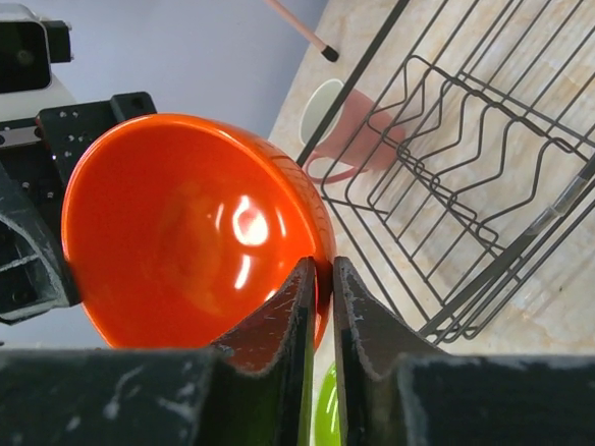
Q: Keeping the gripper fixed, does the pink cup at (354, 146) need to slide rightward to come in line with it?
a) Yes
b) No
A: b
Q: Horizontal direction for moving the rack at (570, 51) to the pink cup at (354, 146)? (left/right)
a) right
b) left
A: b
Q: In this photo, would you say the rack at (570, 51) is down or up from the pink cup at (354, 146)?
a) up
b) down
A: a
